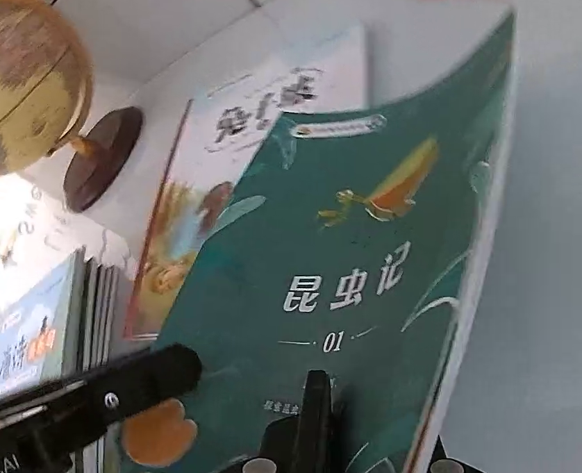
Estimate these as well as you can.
the spot at pixel (x=51, y=92) depth from viewpoint (cm): 34
more remote of the spot at pixel (x=505, y=444) and the spot at pixel (x=136, y=5): spot at pixel (x=136, y=5)
the spot at pixel (x=21, y=60)/the spot at pixel (x=252, y=261) closer to camera: spot at pixel (x=252, y=261)
